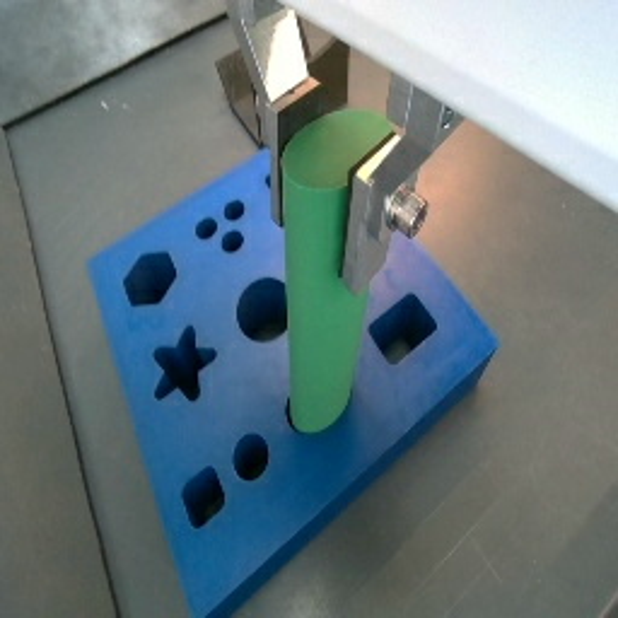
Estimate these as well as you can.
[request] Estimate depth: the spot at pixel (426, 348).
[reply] I'd say 0.257 meters.
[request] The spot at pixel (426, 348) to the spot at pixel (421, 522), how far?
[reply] My estimate is 0.090 meters.
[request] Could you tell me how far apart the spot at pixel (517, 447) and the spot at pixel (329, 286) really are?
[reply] Approximately 0.206 meters.
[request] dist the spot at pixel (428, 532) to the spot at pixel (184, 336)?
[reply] I get 0.200 meters.
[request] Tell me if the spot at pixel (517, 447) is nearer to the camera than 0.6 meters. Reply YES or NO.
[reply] YES
